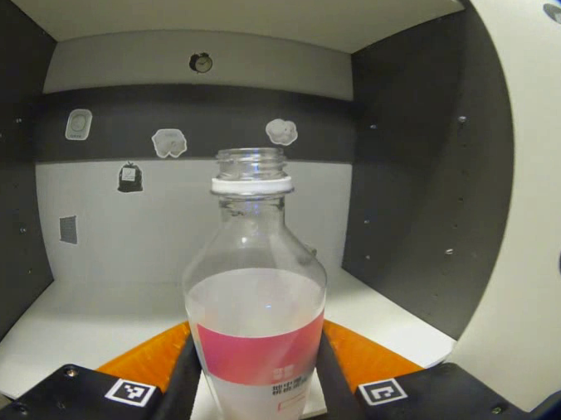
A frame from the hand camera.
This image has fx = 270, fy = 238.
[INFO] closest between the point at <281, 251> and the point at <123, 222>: The point at <281, 251>
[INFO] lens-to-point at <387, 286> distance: 32.7 centimetres
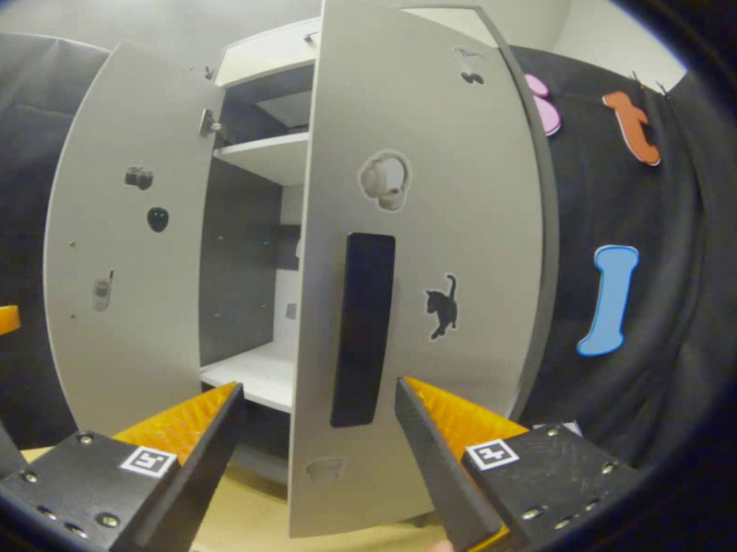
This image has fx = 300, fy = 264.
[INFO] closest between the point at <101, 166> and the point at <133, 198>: The point at <101, 166>
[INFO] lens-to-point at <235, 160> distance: 42.8 centimetres
